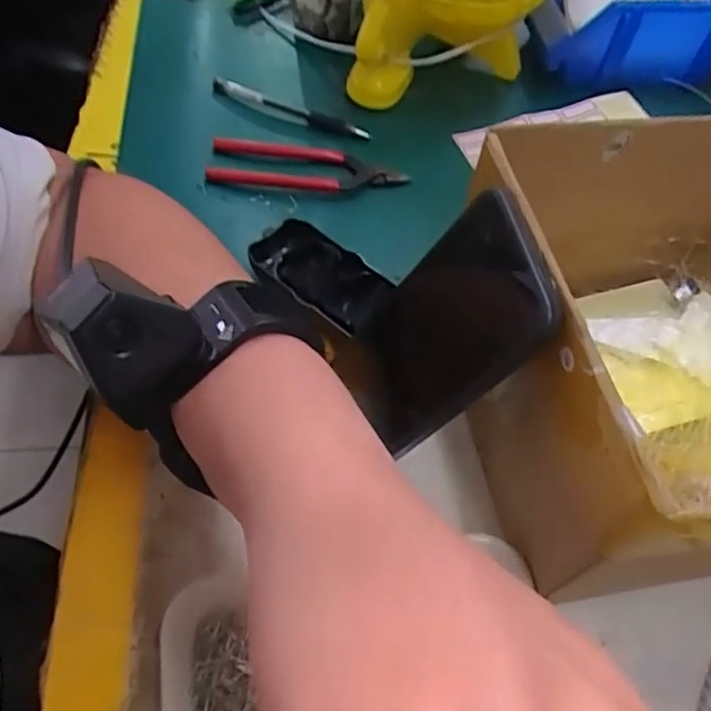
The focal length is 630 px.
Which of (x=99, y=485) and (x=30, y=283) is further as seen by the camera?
(x=99, y=485)

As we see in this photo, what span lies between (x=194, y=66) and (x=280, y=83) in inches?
3.09

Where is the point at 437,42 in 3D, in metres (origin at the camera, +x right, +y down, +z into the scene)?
(0.073, -0.279, 0.564)

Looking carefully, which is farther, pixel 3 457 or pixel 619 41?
pixel 3 457

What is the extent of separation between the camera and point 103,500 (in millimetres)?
339

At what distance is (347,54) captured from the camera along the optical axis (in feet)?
1.81

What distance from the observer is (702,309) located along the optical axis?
38.4 cm

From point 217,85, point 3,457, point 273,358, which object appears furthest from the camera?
point 3,457

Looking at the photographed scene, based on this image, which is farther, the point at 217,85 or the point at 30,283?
the point at 217,85

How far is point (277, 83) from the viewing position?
0.52 metres

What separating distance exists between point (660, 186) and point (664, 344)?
0.09m

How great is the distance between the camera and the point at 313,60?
21.68 inches

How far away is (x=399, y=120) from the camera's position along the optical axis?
53.0 cm

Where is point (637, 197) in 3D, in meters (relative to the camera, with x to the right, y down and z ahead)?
(0.157, -0.088, 0.352)

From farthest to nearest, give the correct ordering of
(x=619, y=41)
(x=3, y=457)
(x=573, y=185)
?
(x=3, y=457), (x=619, y=41), (x=573, y=185)

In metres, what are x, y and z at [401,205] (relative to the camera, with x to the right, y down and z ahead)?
(0.035, -0.114, 0.482)

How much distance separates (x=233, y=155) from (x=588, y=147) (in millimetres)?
272

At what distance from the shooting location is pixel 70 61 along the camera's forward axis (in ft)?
2.59

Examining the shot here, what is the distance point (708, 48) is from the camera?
60.9 cm

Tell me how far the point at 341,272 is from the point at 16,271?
0.18 meters

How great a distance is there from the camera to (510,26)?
546 millimetres

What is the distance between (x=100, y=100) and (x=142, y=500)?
351 mm

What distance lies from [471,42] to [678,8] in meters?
0.19
